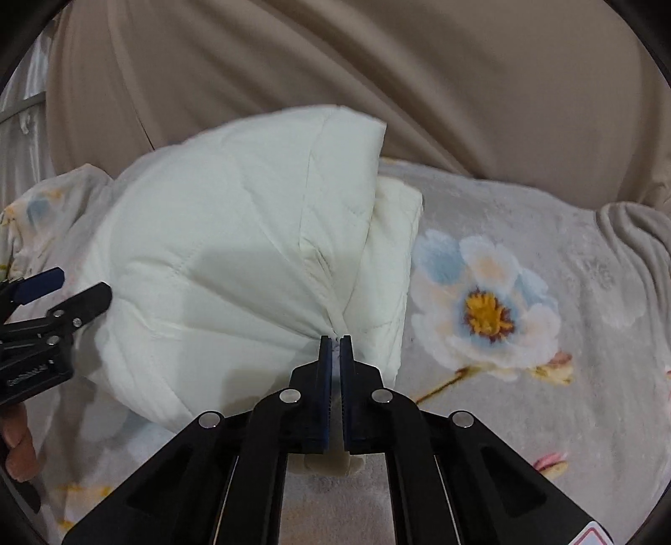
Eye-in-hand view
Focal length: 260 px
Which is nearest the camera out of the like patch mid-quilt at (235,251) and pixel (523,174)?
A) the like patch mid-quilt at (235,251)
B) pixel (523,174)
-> A) the like patch mid-quilt at (235,251)
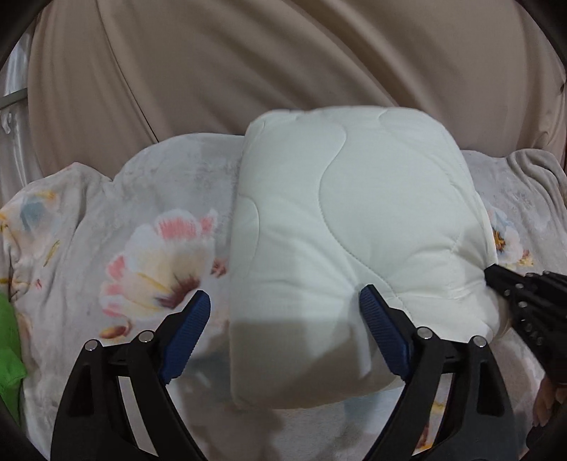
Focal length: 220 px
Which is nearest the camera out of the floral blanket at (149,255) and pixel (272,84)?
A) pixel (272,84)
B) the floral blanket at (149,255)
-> B) the floral blanket at (149,255)
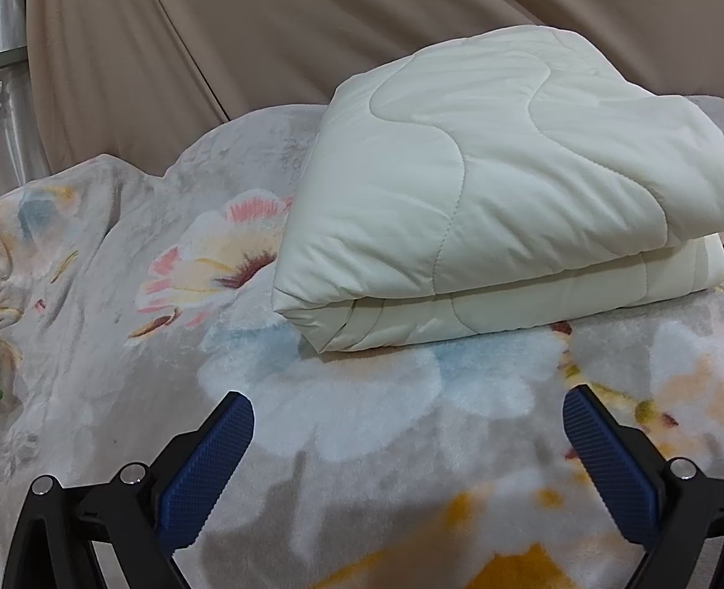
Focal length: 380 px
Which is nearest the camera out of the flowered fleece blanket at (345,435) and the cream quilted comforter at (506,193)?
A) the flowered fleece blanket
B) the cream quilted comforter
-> B) the cream quilted comforter
